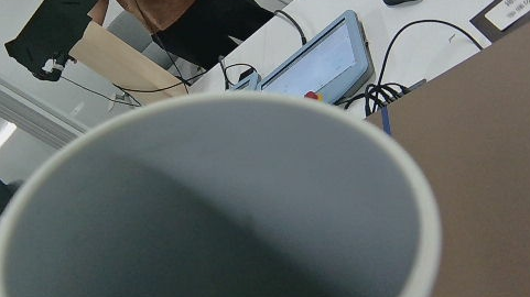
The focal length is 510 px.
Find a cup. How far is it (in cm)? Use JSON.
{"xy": [230, 218], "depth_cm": 15.6}
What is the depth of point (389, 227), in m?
0.118
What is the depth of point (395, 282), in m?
0.123
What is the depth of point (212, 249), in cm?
16.1
